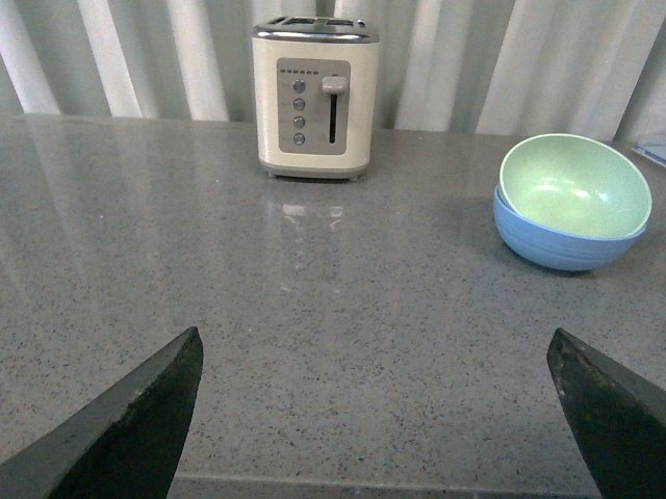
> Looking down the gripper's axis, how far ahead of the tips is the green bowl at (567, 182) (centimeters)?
34.8 cm
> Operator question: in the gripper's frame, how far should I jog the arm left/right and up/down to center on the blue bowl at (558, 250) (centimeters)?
right: 18.9 cm, down: 10.7 cm
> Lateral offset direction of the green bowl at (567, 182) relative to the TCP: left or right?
right
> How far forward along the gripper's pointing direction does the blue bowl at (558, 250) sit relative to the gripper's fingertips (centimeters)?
23.8 cm
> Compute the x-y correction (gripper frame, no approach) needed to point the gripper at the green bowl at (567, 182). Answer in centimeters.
right: 24.6 cm, down: 8.5 cm
